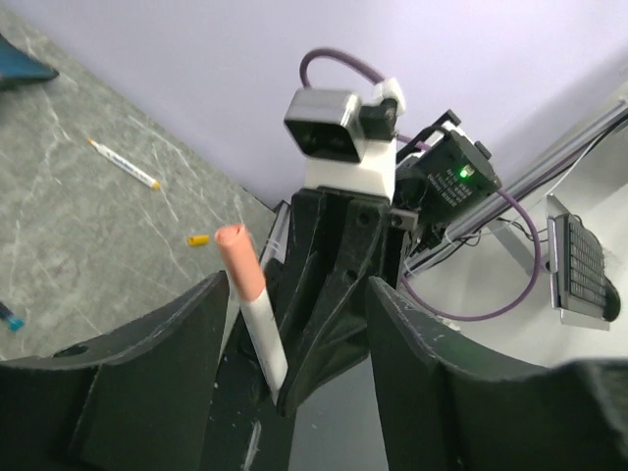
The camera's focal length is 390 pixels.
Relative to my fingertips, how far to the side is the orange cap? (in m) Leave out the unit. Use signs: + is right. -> -0.023
